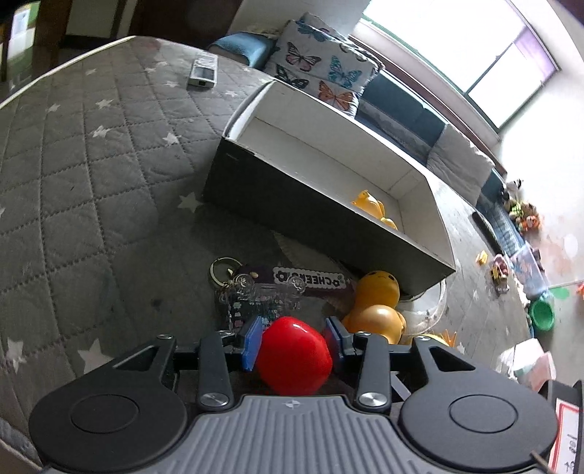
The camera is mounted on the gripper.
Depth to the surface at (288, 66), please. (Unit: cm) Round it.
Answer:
126
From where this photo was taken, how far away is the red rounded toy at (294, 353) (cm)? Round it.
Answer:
13
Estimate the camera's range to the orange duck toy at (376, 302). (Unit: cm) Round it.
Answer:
22
